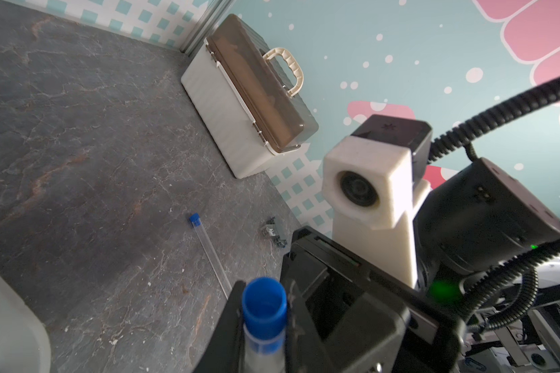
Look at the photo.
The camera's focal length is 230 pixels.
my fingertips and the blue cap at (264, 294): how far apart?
2.0 centimetres
